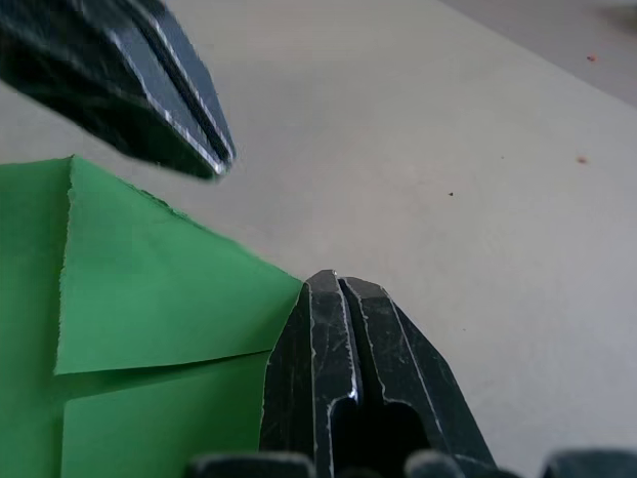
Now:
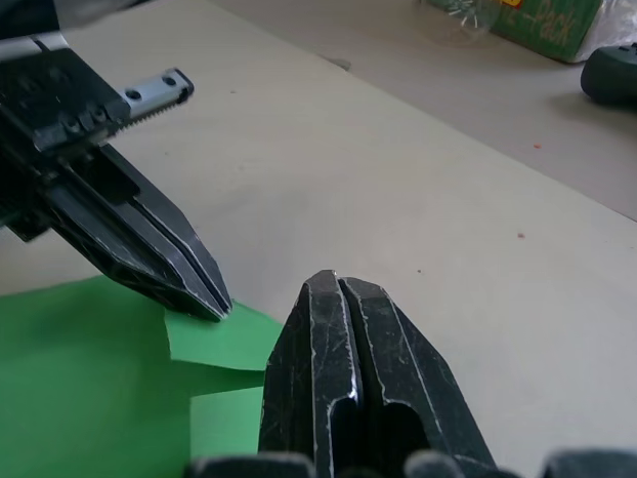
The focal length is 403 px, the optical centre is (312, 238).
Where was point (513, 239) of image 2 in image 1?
[570, 164]
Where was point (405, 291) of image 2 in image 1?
[431, 219]
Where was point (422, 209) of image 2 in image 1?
[452, 117]
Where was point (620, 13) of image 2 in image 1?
out of view
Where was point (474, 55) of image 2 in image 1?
out of view
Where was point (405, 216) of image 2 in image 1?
[429, 123]
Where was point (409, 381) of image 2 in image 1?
on the gripper
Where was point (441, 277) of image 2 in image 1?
[480, 204]
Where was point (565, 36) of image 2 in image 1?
out of view
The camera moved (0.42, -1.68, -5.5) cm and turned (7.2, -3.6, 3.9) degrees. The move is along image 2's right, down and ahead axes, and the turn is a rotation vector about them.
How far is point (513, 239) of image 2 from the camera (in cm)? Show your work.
Match in image 1: (570, 164)
Lens distortion: small
With the camera's turn undone = (570, 164) rotated by (-7.2, 3.6, -3.9) degrees = (598, 195)
Shift in x = 598 - 513 = 85 px
Pixels from centre = 598 - 312 = 286 px
Depth = (focal length * move right - pixels from centre * move ahead) / shift = (403 * 0.42 - 286 * (-5.5)) / 85 = (169.26 - (-1573)) / 85 = 1742.26 / 85 = 20.5 cm
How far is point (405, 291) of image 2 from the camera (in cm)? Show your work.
Match in image 1: (431, 219)
Lens distortion: small
With the camera's turn undone = (431, 219) rotated by (-7.2, 3.6, -3.9) degrees = (459, 261)
Shift in x = 459 - 405 = 54 px
Pixels from centre = 459 - 312 = 147 px
Depth = (focal length * move right - pixels from centre * move ahead) / shift = (403 * 0.42 - 147 * (-5.5)) / 54 = (169.26 - (-808.5)) / 54 = 977.76 / 54 = 18.1 cm
